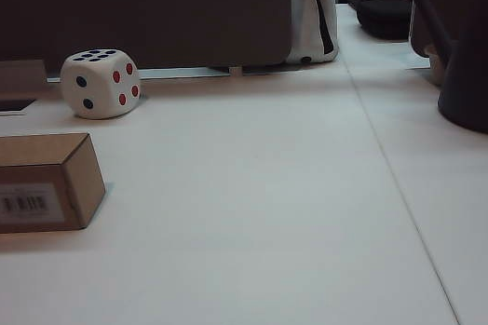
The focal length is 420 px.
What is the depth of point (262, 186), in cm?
42.7
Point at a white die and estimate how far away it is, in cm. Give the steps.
Location: (101, 84)
Edges: (100, 49), (100, 118)
Apparent size = 118 - 49 = 69 px
Real size ≈ 10.0 cm
Distance = focal length * real size / apparent size = 420 * 10.0 / 69 = 60.9 cm
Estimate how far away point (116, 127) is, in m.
0.577
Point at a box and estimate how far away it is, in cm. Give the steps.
Location: (30, 182)
Edges: (33, 135), (37, 231)
Apparent size = sqrt((37 - 33)^2 + (231 - 135)^2) = 96 px
Real size ≈ 8.9 cm
Distance = focal length * real size / apparent size = 420 * 8.9 / 96 = 38.9 cm
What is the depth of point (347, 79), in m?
0.704
